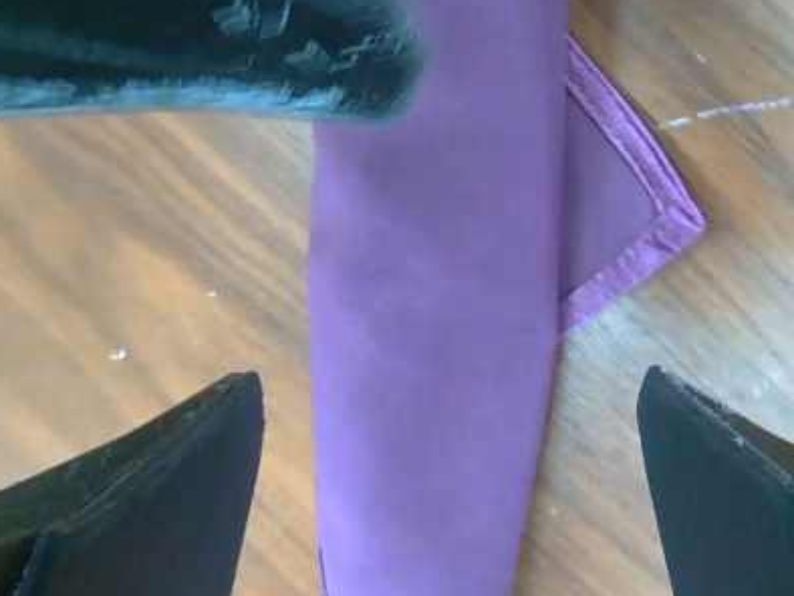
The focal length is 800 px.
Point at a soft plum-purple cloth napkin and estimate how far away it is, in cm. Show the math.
Pixel: (486, 220)
Endpoints: (309, 279), (639, 279)
Size in pixels = 639 - 309 = 330 px
Actual size ≈ 7.8 cm
Depth = focal length * actual size / size in pixels = 800 * 7.8 / 330 = 18.9 cm
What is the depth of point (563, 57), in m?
0.17
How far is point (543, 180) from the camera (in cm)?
17.4
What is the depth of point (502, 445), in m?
0.20
